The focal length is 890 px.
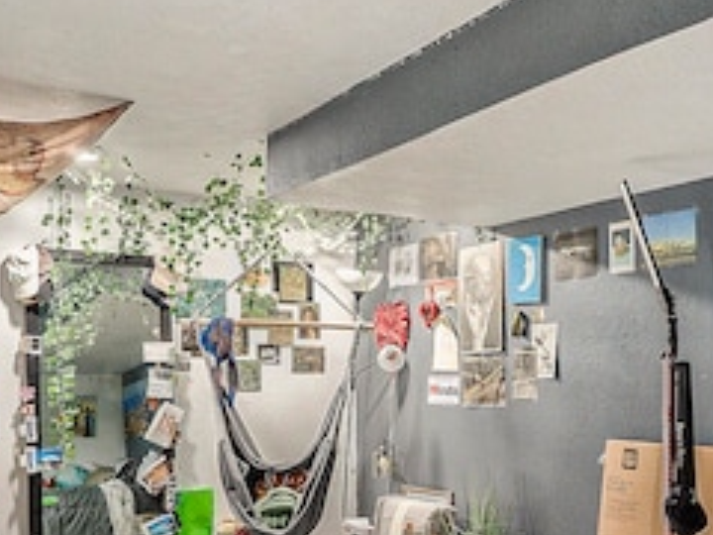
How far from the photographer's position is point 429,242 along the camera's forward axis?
5.27 m

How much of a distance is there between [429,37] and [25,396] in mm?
3161

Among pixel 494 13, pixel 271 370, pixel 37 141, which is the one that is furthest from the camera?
pixel 271 370

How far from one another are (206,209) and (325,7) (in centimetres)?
229

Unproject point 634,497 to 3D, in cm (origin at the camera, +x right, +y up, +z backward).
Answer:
(118, -98, -356)

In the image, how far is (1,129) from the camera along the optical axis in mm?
3643

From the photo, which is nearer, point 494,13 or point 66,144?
point 494,13

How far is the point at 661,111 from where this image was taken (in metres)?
2.67

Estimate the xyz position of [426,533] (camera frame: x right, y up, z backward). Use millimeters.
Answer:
(380, -1431, -4661)

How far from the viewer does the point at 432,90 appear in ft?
10.3

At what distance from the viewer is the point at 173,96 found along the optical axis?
3.89 m

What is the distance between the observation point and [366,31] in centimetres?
312

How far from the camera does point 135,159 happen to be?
500 cm

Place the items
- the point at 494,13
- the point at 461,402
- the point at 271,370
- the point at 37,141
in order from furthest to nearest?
the point at 271,370 → the point at 461,402 → the point at 37,141 → the point at 494,13

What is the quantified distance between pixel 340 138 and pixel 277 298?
2190 mm

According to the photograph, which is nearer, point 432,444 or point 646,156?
point 646,156

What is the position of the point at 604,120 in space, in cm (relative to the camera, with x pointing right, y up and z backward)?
(79, 46, -280)

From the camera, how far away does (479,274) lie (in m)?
4.78

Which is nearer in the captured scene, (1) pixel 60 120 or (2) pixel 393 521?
(1) pixel 60 120

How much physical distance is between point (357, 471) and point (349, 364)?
0.72m

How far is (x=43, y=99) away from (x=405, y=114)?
1.54 metres

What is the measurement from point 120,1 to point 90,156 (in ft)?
5.46

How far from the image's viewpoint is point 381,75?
137 inches
